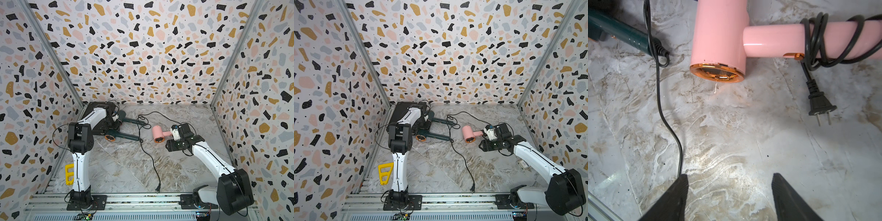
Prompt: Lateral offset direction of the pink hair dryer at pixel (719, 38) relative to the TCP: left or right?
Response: left

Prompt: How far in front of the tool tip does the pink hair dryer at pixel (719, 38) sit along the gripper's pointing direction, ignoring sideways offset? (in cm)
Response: ~9.4 cm

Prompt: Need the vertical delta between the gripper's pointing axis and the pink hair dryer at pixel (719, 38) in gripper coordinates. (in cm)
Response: up: 9.2 cm

